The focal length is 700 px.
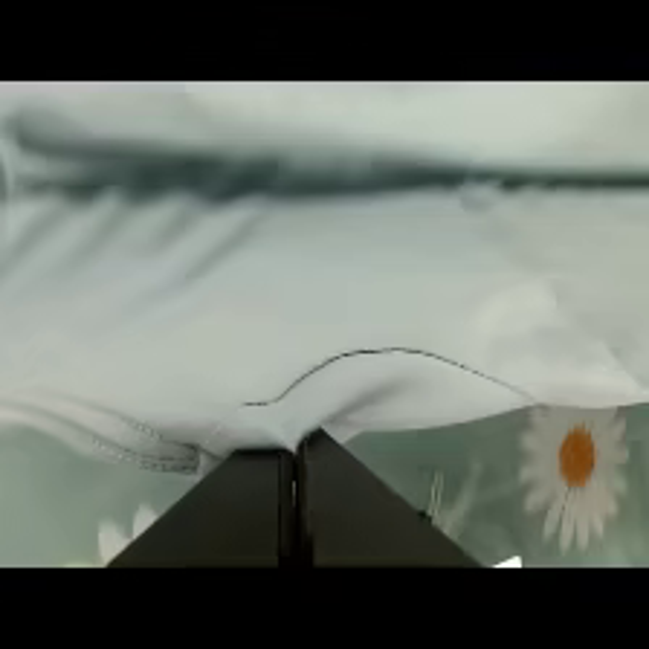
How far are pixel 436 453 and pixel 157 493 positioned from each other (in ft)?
0.566

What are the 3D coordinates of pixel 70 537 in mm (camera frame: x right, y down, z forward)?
(-103, 90, 310)

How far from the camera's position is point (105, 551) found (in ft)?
1.037

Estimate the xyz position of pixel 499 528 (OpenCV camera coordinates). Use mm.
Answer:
(124, 122, 439)

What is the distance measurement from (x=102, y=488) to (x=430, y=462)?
0.633 feet

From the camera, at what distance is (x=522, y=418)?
45.4 cm

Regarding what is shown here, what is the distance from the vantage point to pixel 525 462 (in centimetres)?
45.2

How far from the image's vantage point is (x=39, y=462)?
303mm

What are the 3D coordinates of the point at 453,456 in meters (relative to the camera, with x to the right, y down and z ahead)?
(0.092, 0.073, 0.423)

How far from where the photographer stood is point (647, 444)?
514mm

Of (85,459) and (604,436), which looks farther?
(604,436)

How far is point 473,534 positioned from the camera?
42.8 cm

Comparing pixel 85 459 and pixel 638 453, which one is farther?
pixel 638 453

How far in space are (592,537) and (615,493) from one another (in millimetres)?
38

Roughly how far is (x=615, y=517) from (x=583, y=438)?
66 mm

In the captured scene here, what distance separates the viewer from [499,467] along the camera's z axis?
17.37 inches

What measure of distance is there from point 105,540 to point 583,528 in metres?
0.329

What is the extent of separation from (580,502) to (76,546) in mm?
337

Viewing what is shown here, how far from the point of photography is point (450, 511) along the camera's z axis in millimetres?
419

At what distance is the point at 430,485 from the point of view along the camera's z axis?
41.3 centimetres
